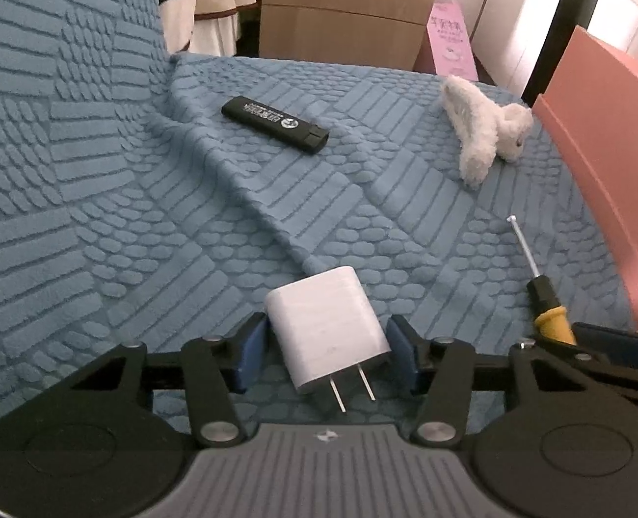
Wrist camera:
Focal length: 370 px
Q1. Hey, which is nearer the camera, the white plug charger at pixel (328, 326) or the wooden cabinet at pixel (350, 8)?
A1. the white plug charger

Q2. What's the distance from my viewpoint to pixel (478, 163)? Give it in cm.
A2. 21.6 cm

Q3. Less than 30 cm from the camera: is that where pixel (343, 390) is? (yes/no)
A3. yes

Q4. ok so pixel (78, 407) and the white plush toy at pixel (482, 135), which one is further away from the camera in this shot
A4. the white plush toy at pixel (482, 135)

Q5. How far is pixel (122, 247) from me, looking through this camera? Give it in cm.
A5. 18.8 cm

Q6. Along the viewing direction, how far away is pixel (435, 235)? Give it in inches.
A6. 8.4 in

